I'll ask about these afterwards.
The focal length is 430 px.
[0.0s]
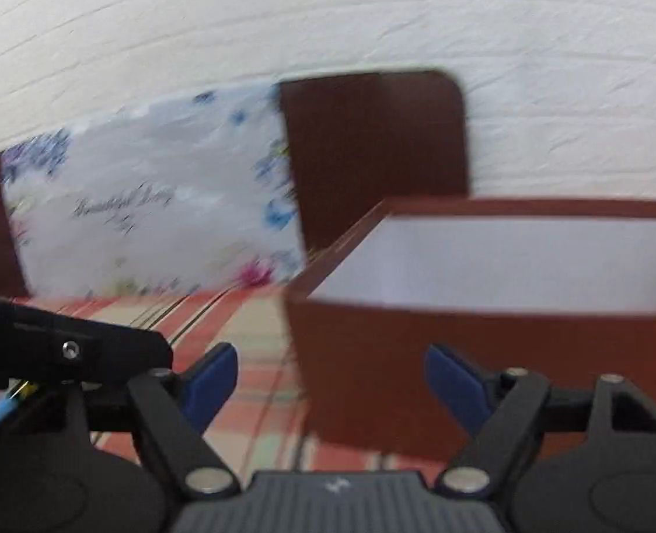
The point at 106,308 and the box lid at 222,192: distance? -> 20.7 centimetres.
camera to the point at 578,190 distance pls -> 45.4 centimetres.
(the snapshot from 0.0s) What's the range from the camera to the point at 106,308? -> 49.3 centimetres.
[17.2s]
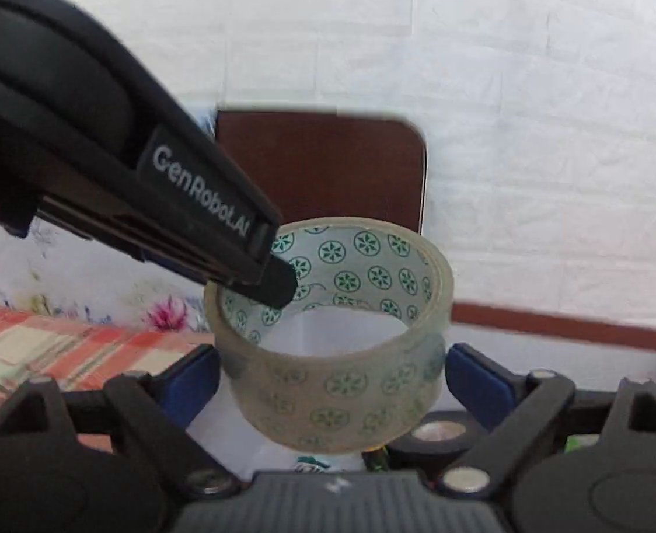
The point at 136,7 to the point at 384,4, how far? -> 27.0 centimetres.
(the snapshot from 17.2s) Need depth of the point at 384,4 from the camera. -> 37.3 centimetres.
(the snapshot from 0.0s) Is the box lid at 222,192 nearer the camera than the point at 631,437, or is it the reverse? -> The point at 631,437.
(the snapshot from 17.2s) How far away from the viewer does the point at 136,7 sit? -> 38.4 centimetres.
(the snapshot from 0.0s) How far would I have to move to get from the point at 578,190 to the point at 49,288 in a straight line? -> 76.1 centimetres.
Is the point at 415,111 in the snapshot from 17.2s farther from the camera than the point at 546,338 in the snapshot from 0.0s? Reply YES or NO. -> YES.
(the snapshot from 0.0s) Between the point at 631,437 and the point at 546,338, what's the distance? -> 10.0 centimetres.
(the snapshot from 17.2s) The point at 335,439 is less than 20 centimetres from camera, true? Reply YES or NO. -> YES.
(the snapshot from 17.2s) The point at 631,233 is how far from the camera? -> 41.5 centimetres.
